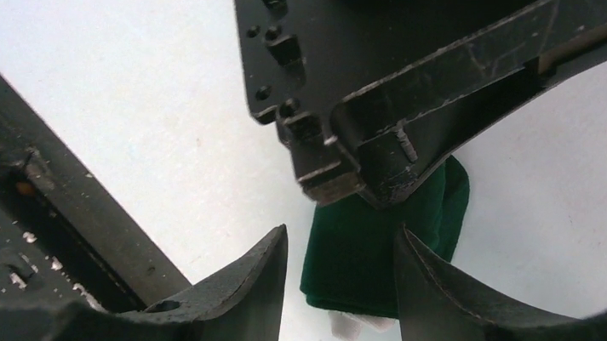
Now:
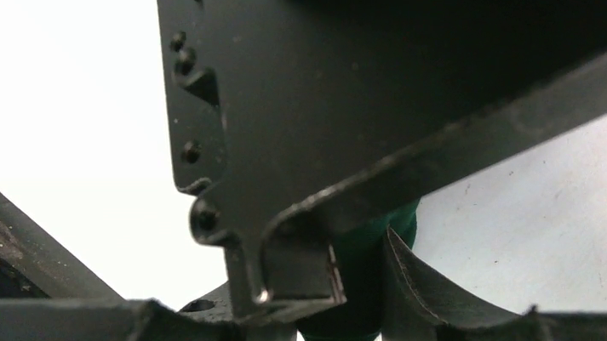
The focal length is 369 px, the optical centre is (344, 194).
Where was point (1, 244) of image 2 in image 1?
[38, 176]
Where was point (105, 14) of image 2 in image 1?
out of view
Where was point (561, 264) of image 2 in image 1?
[531, 205]
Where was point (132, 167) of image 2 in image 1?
[148, 106]
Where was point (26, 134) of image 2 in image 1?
[69, 77]
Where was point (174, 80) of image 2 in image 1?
moved
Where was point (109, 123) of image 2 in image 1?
[133, 69]
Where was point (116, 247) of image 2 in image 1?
[129, 173]
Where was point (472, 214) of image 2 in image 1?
hidden
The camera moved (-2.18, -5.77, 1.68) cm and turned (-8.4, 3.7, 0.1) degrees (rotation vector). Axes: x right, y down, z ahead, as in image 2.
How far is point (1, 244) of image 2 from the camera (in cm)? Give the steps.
Match in image 1: (38, 176)
Lens distortion: small
With the camera's turn undone = (38, 176) rotated by (8.4, -3.7, -0.1) degrees = (-11, 119)
Shift in y = 119 - 244 = -125 px
Pixels from centre = 119 - 194 = -75 px
Depth = (focal length * move down - pixels from centre * move ahead) / shift = (369 * (-5.77) - (-75) * 1.68) / (-125) = (-2129.13 - (-126)) / (-125) = -2003.13 / (-125) = 16.0 cm
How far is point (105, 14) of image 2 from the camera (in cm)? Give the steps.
Match in image 1: out of view, so can't triangulate
Depth by eye ≈ 13.5 cm
